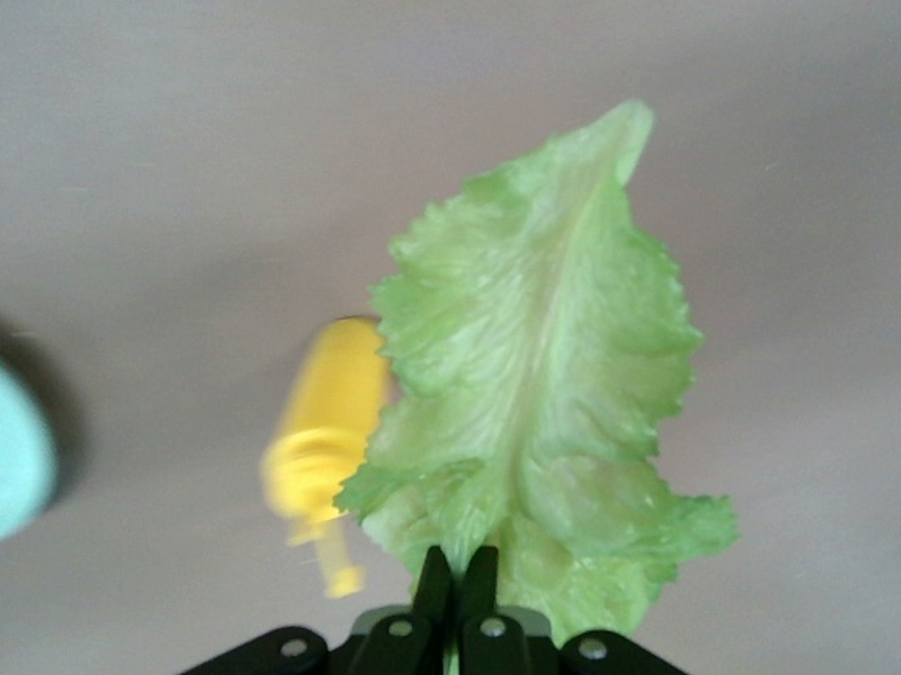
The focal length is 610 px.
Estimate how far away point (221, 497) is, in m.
0.454
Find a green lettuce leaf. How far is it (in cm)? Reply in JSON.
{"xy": [538, 332], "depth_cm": 14.0}
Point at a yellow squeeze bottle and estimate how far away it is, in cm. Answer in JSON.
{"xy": [315, 453], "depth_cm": 27.6}
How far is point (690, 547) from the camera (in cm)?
16.3
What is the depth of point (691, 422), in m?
0.465
